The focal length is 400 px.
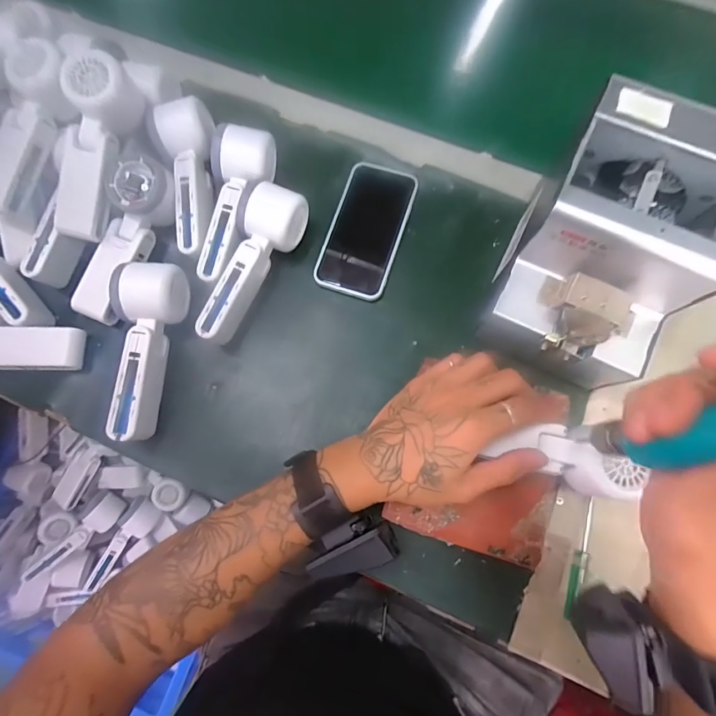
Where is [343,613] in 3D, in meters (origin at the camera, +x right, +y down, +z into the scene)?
(-0.017, 0.294, 0.461)

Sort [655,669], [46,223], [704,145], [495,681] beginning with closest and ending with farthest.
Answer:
[655,669]
[704,145]
[46,223]
[495,681]

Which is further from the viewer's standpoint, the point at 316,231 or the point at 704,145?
the point at 316,231

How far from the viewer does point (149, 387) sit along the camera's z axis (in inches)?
14.28

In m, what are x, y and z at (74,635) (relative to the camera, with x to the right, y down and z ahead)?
(-0.185, 0.181, 0.261)

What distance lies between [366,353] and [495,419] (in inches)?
6.04

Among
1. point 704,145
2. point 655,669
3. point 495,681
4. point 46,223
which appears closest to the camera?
point 655,669

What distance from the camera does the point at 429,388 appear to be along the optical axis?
31.3 cm

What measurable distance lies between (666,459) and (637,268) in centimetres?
14.3

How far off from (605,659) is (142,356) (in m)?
0.39

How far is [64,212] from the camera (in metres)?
0.38

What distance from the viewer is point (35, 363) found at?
1.180 feet

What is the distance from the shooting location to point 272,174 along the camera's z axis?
0.42 m

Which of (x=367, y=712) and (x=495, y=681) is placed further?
(x=495, y=681)

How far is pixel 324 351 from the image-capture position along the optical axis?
0.40 meters

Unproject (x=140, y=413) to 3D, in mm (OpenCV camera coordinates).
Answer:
(-194, 49, 356)

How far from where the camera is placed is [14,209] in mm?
358

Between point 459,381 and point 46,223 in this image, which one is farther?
point 46,223

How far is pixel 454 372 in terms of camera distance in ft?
1.05

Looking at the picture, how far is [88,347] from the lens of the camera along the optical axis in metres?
0.39

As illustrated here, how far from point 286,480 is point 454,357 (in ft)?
0.55

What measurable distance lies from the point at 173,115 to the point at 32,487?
0.65m

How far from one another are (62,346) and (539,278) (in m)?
0.42
